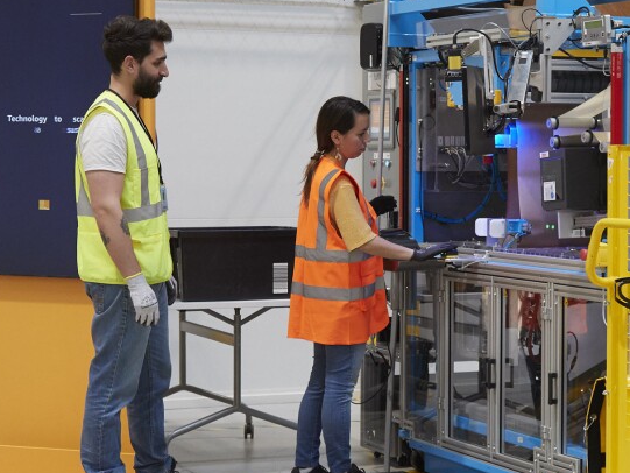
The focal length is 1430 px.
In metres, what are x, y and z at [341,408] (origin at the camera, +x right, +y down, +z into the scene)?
(0.11, 0.70, 5.82)

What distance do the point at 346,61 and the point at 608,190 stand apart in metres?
4.11

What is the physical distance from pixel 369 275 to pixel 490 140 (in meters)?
0.87

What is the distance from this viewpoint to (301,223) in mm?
5818

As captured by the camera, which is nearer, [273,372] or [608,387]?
[608,387]

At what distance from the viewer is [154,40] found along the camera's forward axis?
5.55 meters

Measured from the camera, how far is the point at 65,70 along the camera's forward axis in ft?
20.2

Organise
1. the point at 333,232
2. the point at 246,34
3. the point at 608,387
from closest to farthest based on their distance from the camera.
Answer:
the point at 608,387 → the point at 333,232 → the point at 246,34

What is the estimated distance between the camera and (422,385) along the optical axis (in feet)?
20.9

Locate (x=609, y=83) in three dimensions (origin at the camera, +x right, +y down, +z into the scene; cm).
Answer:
(112, -58, 536)

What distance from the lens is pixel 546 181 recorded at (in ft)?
17.7

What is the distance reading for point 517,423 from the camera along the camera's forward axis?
5.60 meters

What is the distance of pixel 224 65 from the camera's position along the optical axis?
8.50 m

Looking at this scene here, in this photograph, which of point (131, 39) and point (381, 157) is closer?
point (131, 39)

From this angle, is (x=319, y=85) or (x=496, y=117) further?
(x=319, y=85)

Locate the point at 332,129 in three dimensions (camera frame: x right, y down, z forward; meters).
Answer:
(0.07, -0.43, 5.81)

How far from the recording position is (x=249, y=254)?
6839mm

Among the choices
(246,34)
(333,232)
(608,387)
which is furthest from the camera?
(246,34)

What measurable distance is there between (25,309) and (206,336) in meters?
1.28

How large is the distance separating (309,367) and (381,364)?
6.73 feet

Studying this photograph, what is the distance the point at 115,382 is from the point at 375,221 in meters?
1.34

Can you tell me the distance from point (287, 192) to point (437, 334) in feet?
8.88

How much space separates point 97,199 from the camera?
17.5 ft
